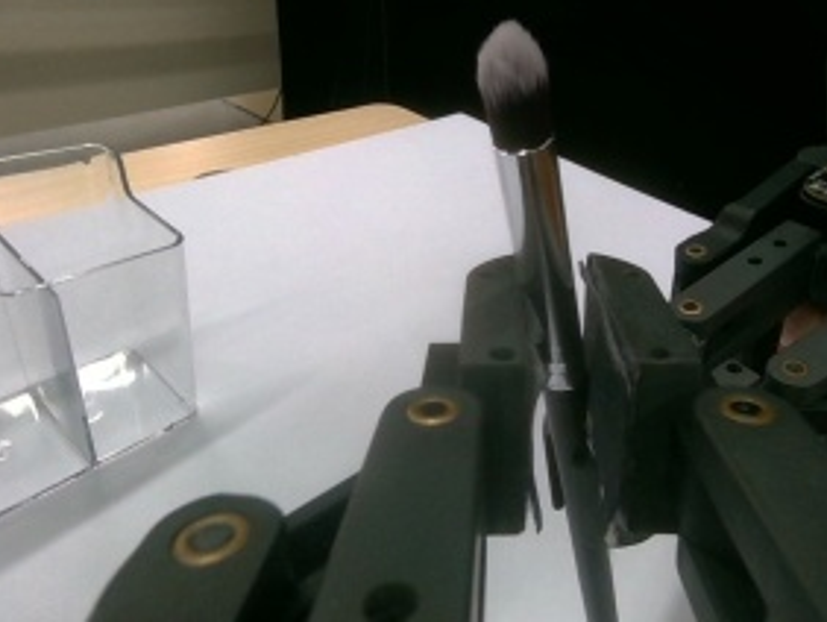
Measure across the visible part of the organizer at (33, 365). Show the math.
Real size ~ 12.0 cm
Opposite edges: (33, 154), (33, 497)
Size in the image = 497 - 154 = 343 px
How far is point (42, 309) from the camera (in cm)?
19.1
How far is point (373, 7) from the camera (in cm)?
138.5
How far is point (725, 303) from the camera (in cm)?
13.9
